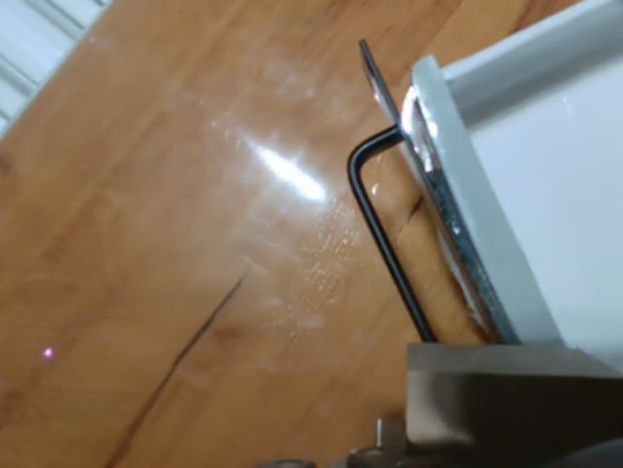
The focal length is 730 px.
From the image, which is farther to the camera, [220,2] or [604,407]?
[220,2]

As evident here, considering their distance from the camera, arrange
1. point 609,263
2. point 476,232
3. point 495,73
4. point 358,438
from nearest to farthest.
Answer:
point 476,232
point 495,73
point 609,263
point 358,438

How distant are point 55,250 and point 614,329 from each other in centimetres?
32.8

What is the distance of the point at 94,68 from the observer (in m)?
0.47

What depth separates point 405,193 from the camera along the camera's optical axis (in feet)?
1.49

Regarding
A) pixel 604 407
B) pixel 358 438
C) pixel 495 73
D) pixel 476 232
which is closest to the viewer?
pixel 604 407

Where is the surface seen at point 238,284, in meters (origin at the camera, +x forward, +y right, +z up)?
(0.457, -0.045, -0.031)

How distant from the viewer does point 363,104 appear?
0.46 metres

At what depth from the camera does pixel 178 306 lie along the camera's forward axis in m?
0.46

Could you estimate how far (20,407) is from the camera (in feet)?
1.52

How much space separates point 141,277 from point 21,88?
13.6 centimetres

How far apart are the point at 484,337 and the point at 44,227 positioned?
27.9cm

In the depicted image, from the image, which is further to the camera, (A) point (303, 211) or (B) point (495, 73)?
(A) point (303, 211)

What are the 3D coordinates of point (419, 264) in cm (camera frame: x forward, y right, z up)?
(45.1, 6.7, -1.9)

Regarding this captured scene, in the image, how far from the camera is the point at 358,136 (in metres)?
0.46

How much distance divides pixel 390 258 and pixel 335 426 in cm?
19.3

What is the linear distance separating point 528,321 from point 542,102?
0.14 meters

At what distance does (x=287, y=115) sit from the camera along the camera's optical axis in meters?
0.46

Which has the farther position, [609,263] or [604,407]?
[609,263]

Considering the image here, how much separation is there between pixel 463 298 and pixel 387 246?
17.2 cm

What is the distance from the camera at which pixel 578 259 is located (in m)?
0.35

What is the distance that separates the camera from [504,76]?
0.31m

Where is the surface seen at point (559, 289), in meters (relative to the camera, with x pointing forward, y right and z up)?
(0.352, 0.122, -0.027)
